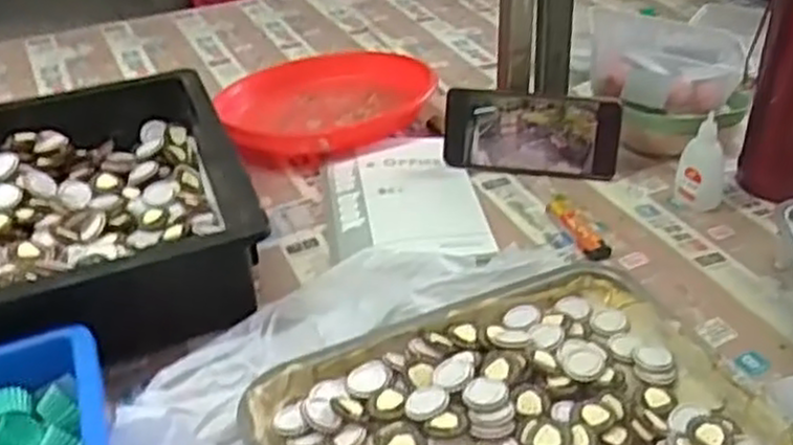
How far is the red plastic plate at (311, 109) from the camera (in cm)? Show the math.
Edges: (228, 134), (434, 71)
Actual size across the line of sight ≈ 23.8 cm
Apparent size = √((434 − 228)² + (134 − 71)²) = 215 px
Focal length ≈ 800 px
Distance from the camera = focal length × actual size / apparent size = 800 × 23.8 / 215 = 88.6 cm
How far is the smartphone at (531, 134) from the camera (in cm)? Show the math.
Edges: (445, 127), (619, 140)
Actual size across the line of sight ≈ 16.7 cm
Apparent size = √((619 − 445)² + (140 − 127)²) = 174 px
Distance from the camera = focal length × actual size / apparent size = 800 × 16.7 / 174 = 76.8 cm
